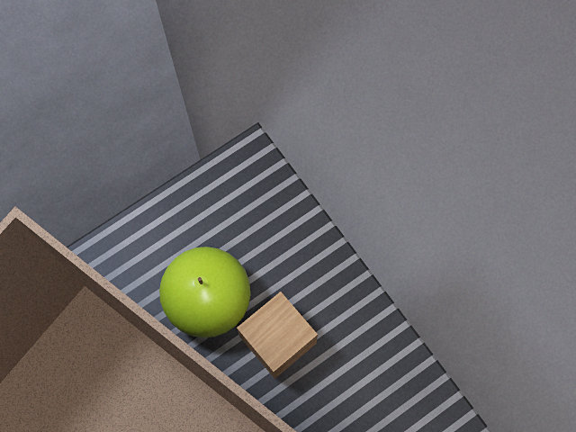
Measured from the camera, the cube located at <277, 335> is 0.595 m away.
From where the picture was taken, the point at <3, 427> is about 0.613 m away.
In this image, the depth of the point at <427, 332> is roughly 1.279 m.
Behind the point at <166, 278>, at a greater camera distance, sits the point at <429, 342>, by 0.676 m.
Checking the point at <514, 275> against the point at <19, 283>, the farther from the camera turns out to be the point at <514, 275>.
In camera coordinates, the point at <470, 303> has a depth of 1.291 m.
